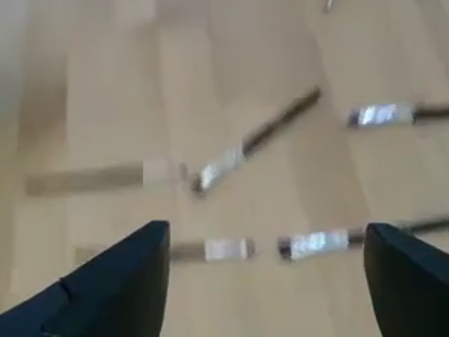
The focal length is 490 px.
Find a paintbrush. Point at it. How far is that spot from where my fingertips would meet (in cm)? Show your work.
Where the fingertips would meet: at (266, 243), depth ≈ 11.0 cm
Paintbrush: at (224, 165), depth ≈ 39.7 cm
Ahead = object depth - fingertip depth = 39.7 - 11.0 = 28.7 cm
Right of the fingertips ≈ -0.7 cm
Down from the fingertips ≈ -1.3 cm
Total distance = √(ahead² + right² + down²) = √(28.7² + (-0.7)² + (-1.3)²) = 28.7 cm
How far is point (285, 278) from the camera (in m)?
0.349
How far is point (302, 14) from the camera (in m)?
0.457
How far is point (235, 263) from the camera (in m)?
0.360
